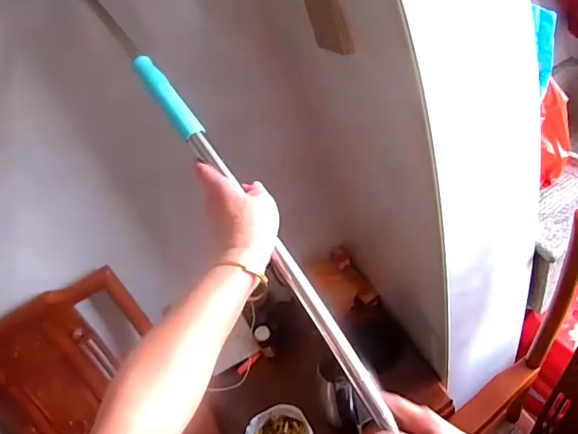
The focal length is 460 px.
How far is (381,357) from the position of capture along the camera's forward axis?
3.718 ft

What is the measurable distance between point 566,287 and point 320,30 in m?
0.608

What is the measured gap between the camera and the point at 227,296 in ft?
1.324

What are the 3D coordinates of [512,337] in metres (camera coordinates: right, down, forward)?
(0.587, 0.281, 1.043)

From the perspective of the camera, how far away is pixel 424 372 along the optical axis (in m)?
1.043

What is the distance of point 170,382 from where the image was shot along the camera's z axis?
1.139 ft

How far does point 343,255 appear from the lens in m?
1.243

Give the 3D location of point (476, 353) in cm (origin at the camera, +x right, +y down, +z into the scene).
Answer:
(44.2, 29.3, 95.5)

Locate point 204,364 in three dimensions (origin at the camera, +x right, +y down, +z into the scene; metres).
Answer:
(-0.073, 0.131, 0.388)

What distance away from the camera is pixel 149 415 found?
0.323 m

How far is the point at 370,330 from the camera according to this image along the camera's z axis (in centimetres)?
115.7

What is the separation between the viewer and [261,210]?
0.458m

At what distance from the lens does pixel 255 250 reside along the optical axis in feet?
1.439
